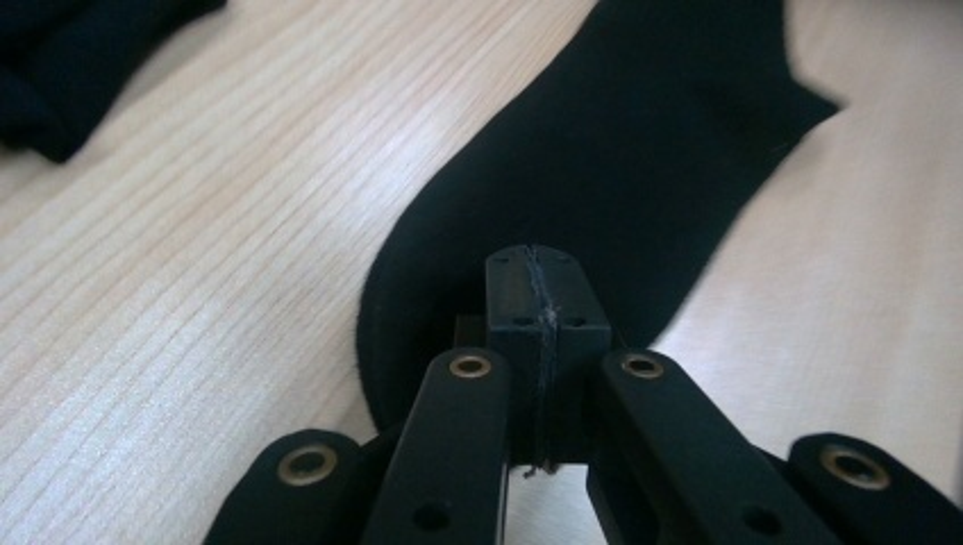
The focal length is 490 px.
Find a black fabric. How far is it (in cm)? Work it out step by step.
Location: (614, 169)
Endpoints: (487, 127), (676, 308)
Span in the image = √((676 - 487)² + (308 - 127)²) = 262 px
Real span ≈ 7.7 cm
Depth = focal length · real span / span in the image = 490 · 7.7 / 262 = 14.4 cm
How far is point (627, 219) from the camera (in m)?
0.136
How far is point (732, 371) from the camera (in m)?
0.130
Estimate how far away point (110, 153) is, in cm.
13.4
